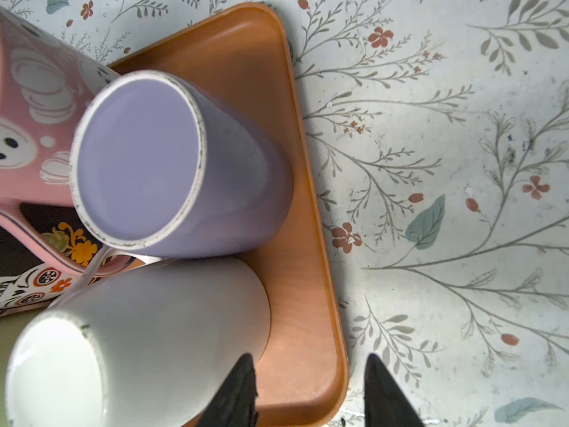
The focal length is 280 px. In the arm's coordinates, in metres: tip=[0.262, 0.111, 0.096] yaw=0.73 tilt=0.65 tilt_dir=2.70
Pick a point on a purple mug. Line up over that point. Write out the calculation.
Purple mug: at (181, 182)
Spot straight below the gripper: (341, 317)
Error right in the picture ~ -0.052 m
Error up in the picture ~ 0.063 m
Picture right, in the arm's axes = (cos(yaw), sin(yaw)) = (cos(0.73), sin(0.73)) = (0.745, 0.667)
Picture up, in the arm's axes = (-sin(yaw), cos(yaw)) = (-0.667, 0.745)
Move = error right * picture right + error up * picture up = -0.052 * (0.745, 0.667) + 0.063 * (-0.667, 0.745) = (-0.081, 0.012) m
Goal = tip + move = (0.262, 0.111) + (-0.081, 0.012) = (0.181, 0.123) m
Distance to move = sqrt((-0.081)**2 + 0.012**2) = 0.082 m
Lined up before moving (within 0.02 m)? 0.082 >= 0.02, so no
